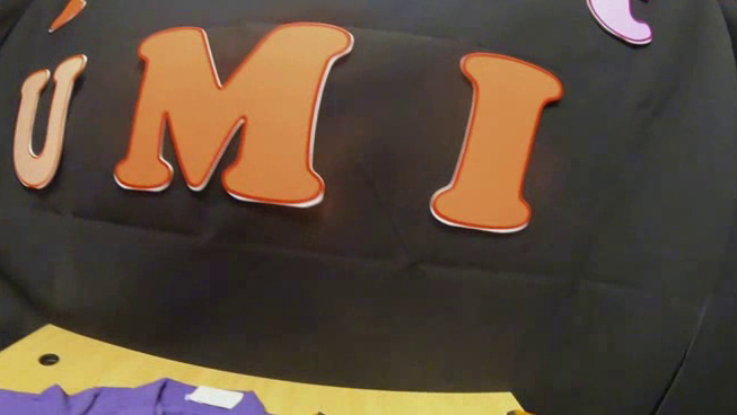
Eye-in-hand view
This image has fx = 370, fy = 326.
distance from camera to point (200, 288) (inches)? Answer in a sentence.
The camera is separated from point (200, 288) by 21.5 in.
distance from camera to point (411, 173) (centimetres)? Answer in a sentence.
The range from the camera to point (411, 173) is 49.9 cm.
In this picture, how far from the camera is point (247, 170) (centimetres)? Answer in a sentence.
The estimated depth of point (247, 170) from the camera is 49.5 cm.
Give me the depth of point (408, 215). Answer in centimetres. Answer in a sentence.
From where the picture was taken, point (408, 215) is about 51.4 cm away.
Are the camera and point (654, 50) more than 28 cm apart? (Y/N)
Y
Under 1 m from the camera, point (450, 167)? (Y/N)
Y
